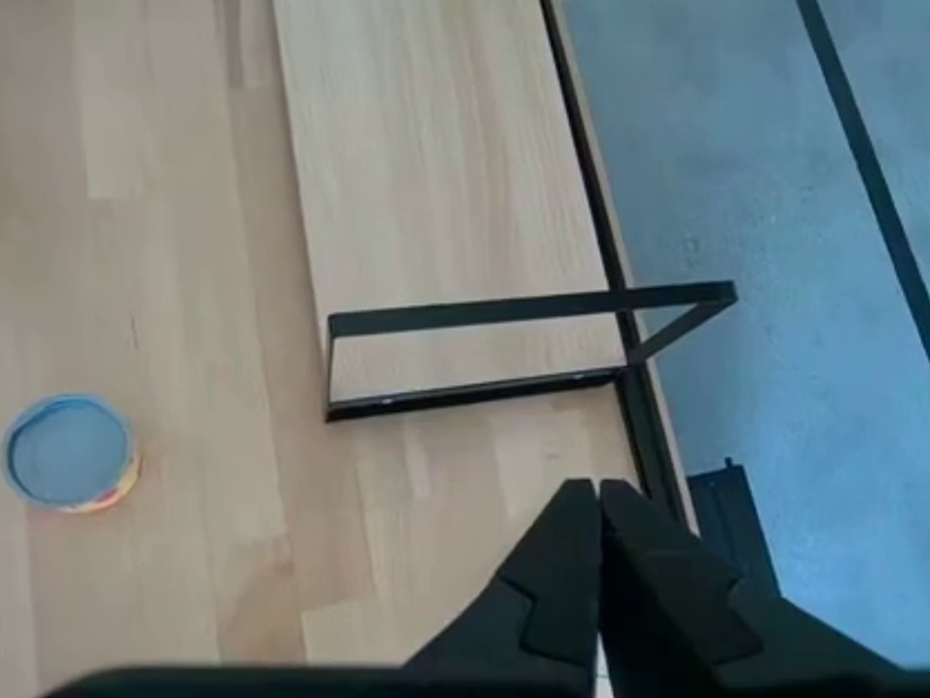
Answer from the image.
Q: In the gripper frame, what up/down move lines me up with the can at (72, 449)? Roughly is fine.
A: down 118 millimeters
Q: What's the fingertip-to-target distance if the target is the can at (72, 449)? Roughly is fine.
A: roughly 391 millimeters
